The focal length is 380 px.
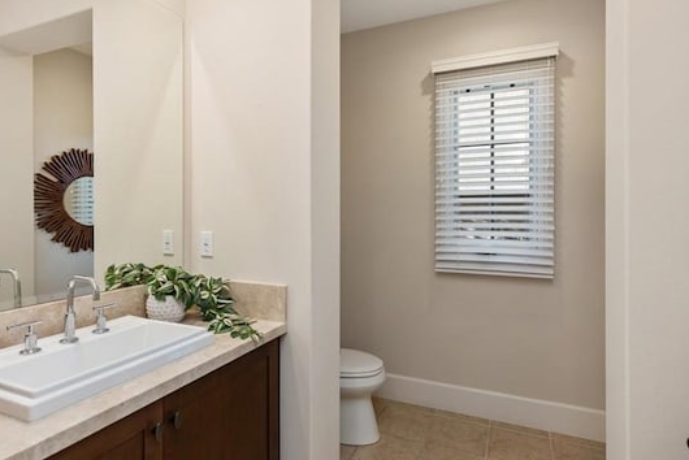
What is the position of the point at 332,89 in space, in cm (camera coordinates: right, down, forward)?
(-5, -64, 168)

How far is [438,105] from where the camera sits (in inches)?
96.7

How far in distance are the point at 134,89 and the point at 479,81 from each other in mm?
1914

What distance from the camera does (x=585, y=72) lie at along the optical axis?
2089mm

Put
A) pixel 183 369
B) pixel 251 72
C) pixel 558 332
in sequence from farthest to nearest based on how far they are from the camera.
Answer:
pixel 558 332 → pixel 251 72 → pixel 183 369

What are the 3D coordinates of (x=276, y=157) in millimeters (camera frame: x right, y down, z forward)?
(-285, -307, 1605)

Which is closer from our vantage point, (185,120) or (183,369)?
(183,369)

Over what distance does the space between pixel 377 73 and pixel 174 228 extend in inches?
67.9

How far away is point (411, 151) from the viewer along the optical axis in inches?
101

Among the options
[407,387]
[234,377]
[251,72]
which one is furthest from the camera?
[407,387]

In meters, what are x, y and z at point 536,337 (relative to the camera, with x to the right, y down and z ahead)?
(1.18, 0.65, 2.29)

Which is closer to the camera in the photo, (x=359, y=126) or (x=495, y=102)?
(x=495, y=102)

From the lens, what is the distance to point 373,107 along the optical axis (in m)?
2.66

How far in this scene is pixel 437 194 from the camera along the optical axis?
8.17ft

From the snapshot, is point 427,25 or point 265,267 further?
point 427,25

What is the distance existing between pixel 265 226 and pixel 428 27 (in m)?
1.82

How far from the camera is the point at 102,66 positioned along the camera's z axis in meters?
1.55

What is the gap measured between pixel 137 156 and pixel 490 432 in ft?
8.01

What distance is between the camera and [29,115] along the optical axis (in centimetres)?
135

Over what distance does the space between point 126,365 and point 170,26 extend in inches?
58.4

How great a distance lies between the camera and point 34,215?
138 cm

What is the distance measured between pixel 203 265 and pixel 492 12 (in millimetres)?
2261

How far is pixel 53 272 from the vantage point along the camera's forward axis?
1.43 metres
